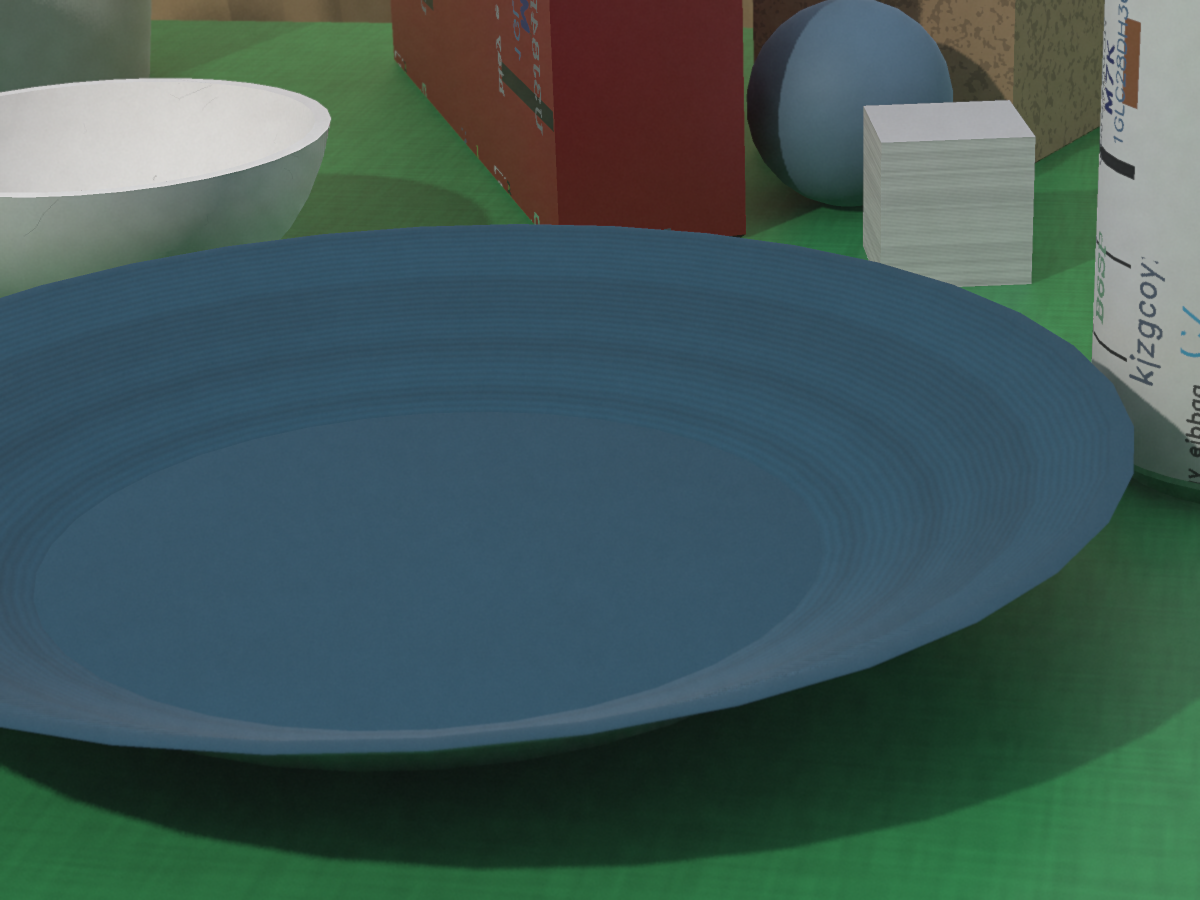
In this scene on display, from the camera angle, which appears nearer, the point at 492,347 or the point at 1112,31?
the point at 1112,31

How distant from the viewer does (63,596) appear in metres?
0.359

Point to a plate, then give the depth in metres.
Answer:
[512, 487], 0.391 metres

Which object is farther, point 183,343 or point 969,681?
point 183,343

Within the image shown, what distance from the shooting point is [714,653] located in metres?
0.335

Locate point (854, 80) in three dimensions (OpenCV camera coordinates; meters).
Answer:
(0.051, -0.074, 0.515)

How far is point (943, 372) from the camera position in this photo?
1.293ft

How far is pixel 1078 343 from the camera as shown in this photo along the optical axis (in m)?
0.456

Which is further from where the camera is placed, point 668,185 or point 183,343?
point 668,185

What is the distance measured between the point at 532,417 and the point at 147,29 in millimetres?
290

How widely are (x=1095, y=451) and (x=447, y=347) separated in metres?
0.128

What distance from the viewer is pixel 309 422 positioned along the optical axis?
419mm

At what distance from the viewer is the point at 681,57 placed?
50.6cm

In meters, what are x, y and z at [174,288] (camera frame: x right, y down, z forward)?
(-0.072, -0.027, 0.436)

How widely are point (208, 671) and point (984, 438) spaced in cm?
11.6

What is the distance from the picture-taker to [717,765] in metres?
0.315

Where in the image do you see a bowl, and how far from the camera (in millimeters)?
[148,150], 529 millimeters

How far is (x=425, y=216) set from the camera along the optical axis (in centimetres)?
54.5

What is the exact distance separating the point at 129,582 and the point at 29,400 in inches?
2.20
